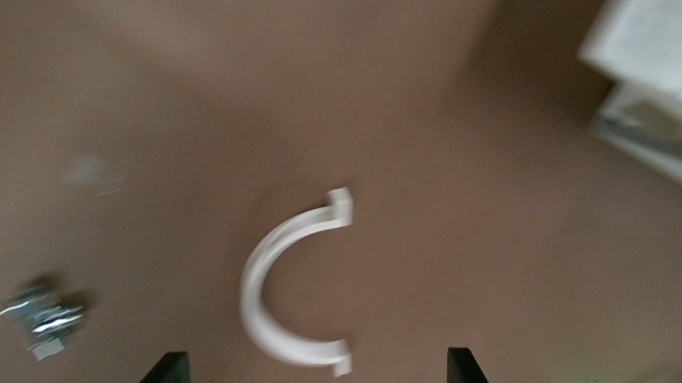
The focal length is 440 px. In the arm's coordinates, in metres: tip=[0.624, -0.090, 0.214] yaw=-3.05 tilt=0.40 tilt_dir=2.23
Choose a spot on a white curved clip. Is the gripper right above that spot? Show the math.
White curved clip: pixel (285, 346)
Spot straight below the gripper: (274, 163)
Error right in the picture: about -0.007 m (as if seen from straight overhead; perspective puts the point's pixel right of the landing spot)
Error up in the picture: about -0.185 m
Picture right, in the arm's axes = (cos(yaw), sin(yaw)) = (cos(-3.05), sin(-3.05)) = (-0.996, -0.091)
Picture up, in the arm's axes = (-sin(yaw), cos(yaw)) = (0.091, -0.996)
Move = error right * picture right + error up * picture up = -0.007 * (-0.996, -0.091) + (-0.185) * (0.091, -0.996) = (-0.010, 0.185) m
New position = tip + move = (0.624, -0.090) + (-0.010, 0.185) = (0.614, 0.095) m
Length of the move = sqrt((-0.010)^2 + 0.185^2) = 0.185 m
Lined up (within 0.02 m)? 0.185 >= 0.02, so no
